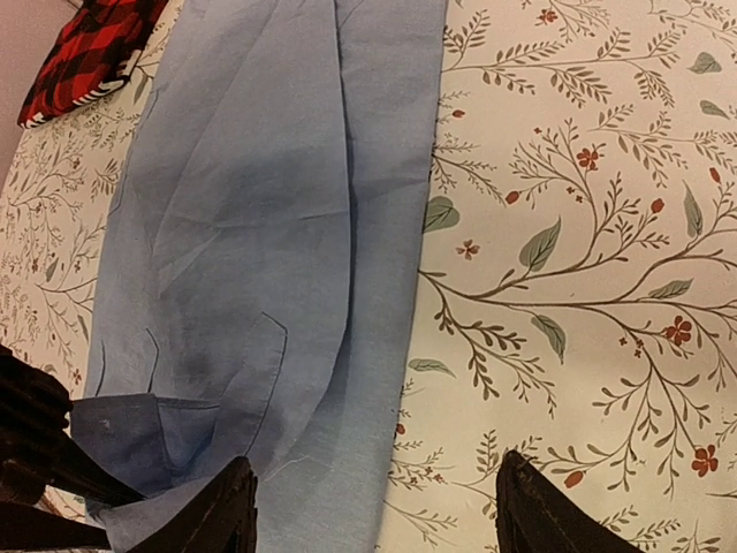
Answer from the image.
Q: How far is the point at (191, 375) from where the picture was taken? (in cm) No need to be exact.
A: 23cm.
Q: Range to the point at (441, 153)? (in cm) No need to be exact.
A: 21cm.
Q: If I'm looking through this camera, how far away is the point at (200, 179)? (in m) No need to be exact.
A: 0.25m.
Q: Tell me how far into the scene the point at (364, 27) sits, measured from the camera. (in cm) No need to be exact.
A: 24cm.
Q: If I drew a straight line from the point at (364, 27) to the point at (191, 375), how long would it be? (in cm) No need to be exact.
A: 27cm.
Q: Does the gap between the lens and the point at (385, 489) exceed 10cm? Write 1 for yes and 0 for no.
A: 1
